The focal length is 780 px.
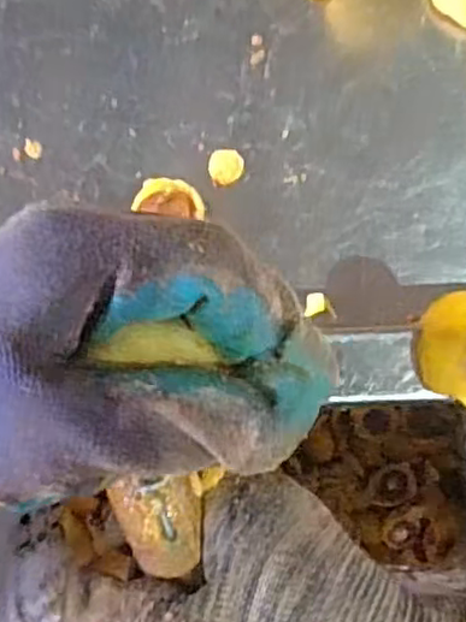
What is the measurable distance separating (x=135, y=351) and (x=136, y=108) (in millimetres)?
173

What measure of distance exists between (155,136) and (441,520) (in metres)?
0.426

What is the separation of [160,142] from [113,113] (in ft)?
0.077

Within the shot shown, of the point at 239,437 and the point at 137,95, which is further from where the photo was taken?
the point at 137,95

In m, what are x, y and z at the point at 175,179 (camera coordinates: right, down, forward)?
(-0.024, -0.053, 0.322)

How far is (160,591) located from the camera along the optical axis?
8.02 inches

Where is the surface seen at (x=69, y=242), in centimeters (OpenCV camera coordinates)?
(-3.7, -1.5, 17.5)

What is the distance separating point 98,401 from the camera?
17.1 centimetres

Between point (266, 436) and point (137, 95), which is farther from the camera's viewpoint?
point (137, 95)

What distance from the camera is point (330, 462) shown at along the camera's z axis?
61.5cm

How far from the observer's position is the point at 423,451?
638 millimetres

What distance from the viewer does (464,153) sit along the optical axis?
0.328m

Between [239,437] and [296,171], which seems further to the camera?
[296,171]

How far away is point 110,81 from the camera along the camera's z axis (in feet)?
1.100

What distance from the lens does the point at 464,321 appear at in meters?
0.254

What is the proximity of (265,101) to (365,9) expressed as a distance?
57 mm

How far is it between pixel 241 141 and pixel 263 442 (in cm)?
18.4

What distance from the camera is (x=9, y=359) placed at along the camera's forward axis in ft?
0.555

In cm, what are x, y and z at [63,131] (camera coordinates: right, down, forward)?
(-7.1, -7.5, 33.3)

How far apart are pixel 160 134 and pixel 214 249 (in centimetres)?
16.3

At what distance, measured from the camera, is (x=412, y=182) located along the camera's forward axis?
326mm
